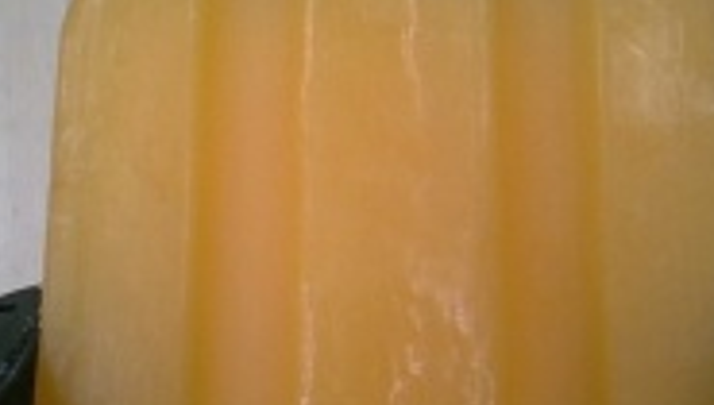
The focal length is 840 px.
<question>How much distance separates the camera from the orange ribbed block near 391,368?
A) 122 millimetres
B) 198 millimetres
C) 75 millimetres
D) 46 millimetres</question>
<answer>C)</answer>
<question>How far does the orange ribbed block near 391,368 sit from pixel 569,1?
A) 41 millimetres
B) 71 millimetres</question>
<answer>A)</answer>
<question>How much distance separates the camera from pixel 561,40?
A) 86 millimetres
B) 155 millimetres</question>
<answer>A)</answer>
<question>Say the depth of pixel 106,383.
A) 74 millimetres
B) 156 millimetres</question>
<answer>A)</answer>
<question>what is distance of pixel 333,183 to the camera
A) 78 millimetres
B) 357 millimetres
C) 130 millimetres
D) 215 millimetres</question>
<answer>A)</answer>
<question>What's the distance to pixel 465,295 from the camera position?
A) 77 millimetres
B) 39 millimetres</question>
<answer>A)</answer>
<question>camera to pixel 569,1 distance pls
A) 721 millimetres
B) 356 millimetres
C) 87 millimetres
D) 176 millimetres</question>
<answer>C)</answer>
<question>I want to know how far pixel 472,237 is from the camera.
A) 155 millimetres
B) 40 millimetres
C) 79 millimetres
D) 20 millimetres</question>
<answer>C)</answer>
